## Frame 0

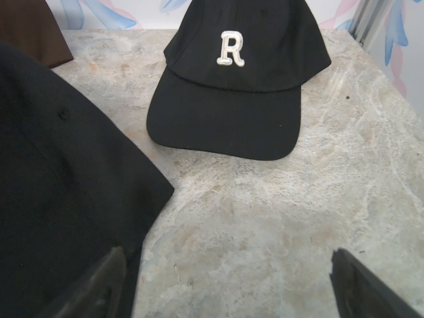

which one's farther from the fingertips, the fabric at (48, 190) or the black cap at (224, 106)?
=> the black cap
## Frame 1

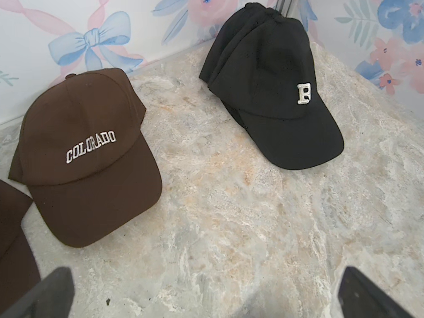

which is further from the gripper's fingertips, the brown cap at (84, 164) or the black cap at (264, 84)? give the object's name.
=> the black cap
